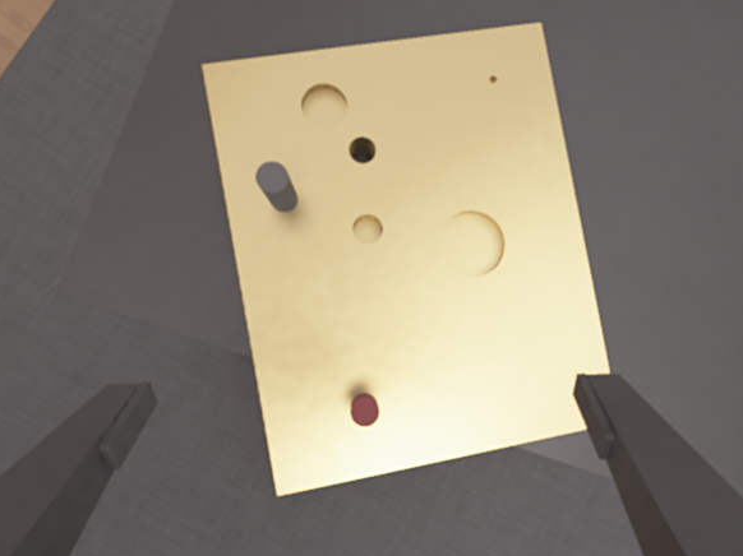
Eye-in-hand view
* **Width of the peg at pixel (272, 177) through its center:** 1.4 centimeters
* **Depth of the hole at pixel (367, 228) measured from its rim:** 1.5 centimeters
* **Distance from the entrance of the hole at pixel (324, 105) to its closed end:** 0.7 centimeters
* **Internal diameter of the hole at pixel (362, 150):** 1.4 centimeters
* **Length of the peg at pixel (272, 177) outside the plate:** 3.6 centimeters
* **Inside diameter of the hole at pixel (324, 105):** 2.3 centimeters
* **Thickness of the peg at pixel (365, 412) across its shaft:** 1.4 centimeters
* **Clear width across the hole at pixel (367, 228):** 1.5 centimeters
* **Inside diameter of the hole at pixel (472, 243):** 3.5 centimeters
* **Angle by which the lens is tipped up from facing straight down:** 6°
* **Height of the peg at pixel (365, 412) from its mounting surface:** 1.5 centimeters
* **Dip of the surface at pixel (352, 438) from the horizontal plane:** 0°
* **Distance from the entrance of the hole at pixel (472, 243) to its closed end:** 0.7 centimeters
